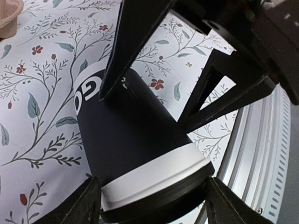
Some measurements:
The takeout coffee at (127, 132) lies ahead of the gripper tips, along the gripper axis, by 0.02 metres.
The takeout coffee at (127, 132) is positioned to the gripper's left.
